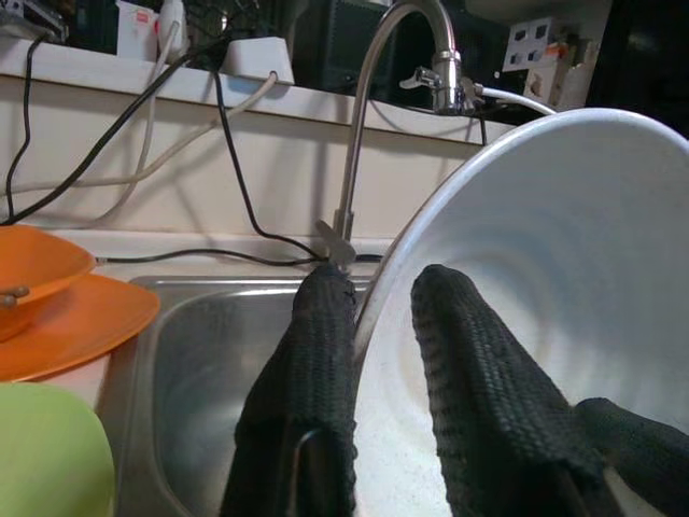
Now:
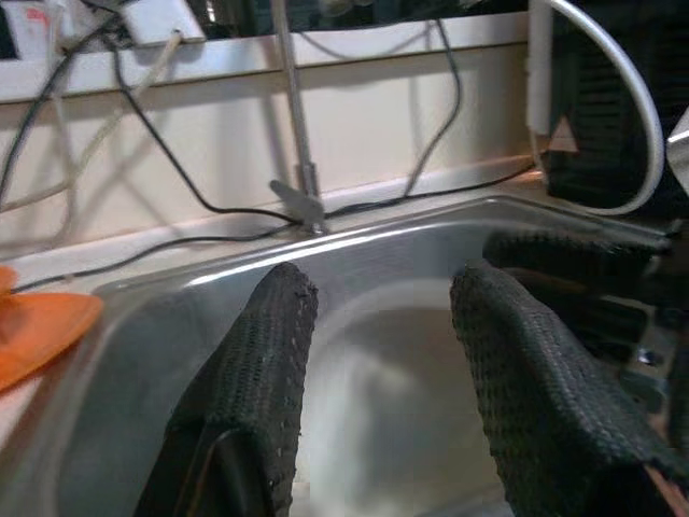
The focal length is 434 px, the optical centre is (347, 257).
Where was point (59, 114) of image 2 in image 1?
[151, 113]
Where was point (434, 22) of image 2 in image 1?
[477, 120]
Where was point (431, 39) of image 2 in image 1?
[470, 133]
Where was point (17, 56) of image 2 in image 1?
[117, 51]
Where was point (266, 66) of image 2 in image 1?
[335, 119]
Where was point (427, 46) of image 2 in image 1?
[466, 138]
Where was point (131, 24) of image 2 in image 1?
[238, 56]
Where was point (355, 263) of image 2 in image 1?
hidden
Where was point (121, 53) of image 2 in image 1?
[220, 76]
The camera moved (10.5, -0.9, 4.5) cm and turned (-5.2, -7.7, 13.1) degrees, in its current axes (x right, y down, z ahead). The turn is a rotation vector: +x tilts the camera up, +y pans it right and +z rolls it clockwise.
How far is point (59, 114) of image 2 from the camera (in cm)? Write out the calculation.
In image 1: (151, 113)
Lens distortion: small
Without the rotation = (151, 113) rotated by (5.2, 7.7, -13.1) degrees = (182, 119)
Parallax in x = 182 - 59 = 123 px
Pixels from centre = 182 - 347 = -165 px
Depth = (focal length * move right - pixels from centre * move ahead) / parallax = (434 * 10.5 - (-165) * 4.5) / 123 = (4557 - (-742.5)) / 123 = 5299.5 / 123 = 43.1 cm
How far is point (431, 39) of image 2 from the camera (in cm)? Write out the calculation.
In image 1: (470, 133)
Lens distortion: small
Without the rotation = (470, 133) rotated by (5.2, 7.7, -13.1) degrees = (502, 49)
Parallax in x = 502 - 431 = 71 px
Pixels from centre = 502 - 347 = 155 px
Depth = (focal length * move right - pixels from centre * move ahead) / parallax = (434 * 10.5 - 155 * 4.5) / 71 = (4557 - 697.5) / 71 = 3859.5 / 71 = 54.4 cm
